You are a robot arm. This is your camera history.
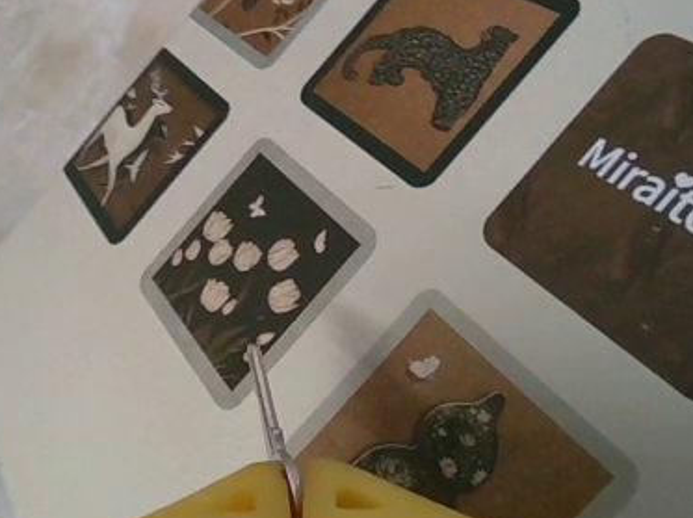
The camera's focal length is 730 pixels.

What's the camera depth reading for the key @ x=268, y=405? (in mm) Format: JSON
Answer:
{"answer_mm": 112}
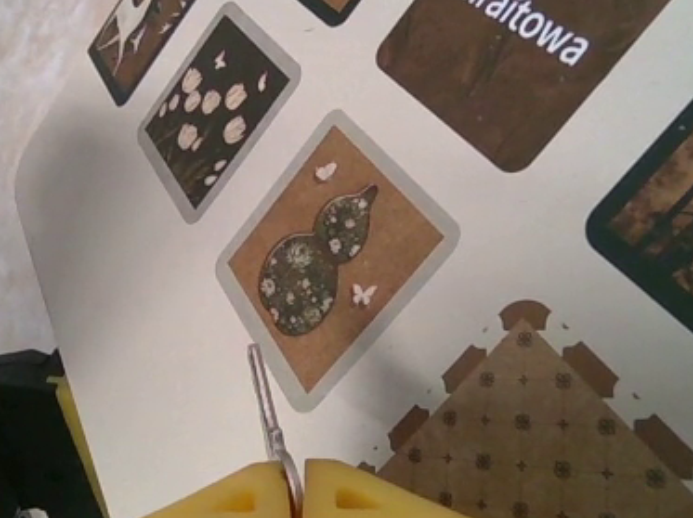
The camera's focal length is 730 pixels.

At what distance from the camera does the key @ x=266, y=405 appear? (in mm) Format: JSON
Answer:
{"answer_mm": 116}
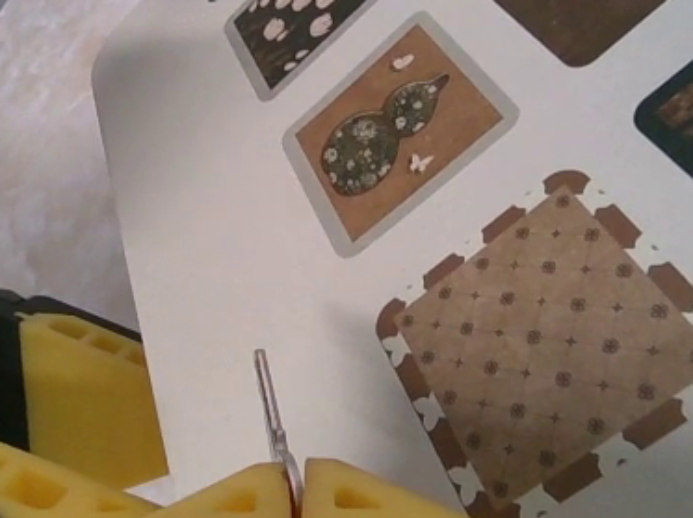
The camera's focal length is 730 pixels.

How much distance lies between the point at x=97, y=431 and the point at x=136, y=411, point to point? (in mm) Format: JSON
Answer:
{"answer_mm": 12}
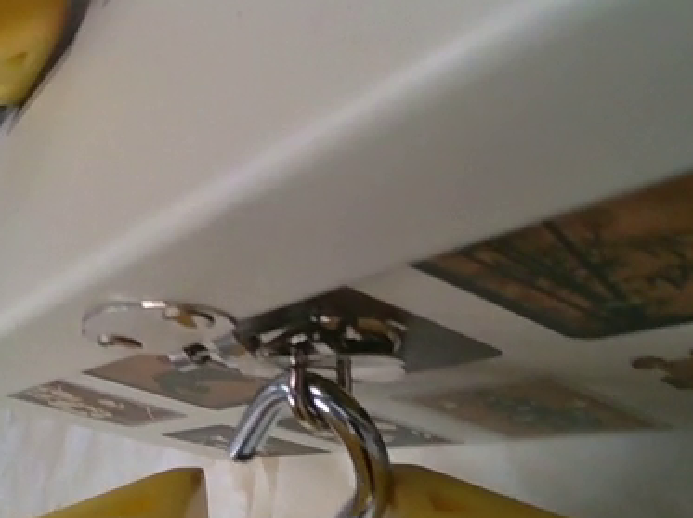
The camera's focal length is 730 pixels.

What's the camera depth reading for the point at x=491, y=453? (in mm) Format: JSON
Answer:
{"answer_mm": 128}
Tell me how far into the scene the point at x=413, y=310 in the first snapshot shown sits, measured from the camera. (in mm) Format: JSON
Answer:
{"answer_mm": 107}
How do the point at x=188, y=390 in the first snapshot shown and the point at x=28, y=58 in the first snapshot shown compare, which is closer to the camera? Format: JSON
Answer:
{"answer": "point at x=188, y=390 in the first snapshot shown"}
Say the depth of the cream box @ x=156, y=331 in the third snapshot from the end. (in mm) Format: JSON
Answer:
{"answer_mm": 139}
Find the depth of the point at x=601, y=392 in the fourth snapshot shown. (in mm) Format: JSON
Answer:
{"answer_mm": 91}
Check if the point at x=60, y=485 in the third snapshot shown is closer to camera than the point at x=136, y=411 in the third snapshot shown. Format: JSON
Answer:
{"answer": true}
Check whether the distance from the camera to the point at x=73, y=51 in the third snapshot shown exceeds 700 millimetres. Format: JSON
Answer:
{"answer": false}
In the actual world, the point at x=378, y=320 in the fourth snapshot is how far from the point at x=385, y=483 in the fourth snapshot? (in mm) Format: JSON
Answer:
{"answer_mm": 23}
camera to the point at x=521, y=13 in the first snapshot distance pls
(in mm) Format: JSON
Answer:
{"answer_mm": 118}
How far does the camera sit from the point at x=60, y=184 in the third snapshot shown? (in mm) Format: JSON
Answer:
{"answer_mm": 382}
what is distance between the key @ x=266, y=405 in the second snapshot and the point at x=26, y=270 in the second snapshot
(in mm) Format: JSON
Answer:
{"answer_mm": 297}
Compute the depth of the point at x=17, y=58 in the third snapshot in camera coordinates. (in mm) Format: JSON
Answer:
{"answer_mm": 506}
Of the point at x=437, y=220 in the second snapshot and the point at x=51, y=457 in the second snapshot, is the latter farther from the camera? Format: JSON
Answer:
{"answer": true}
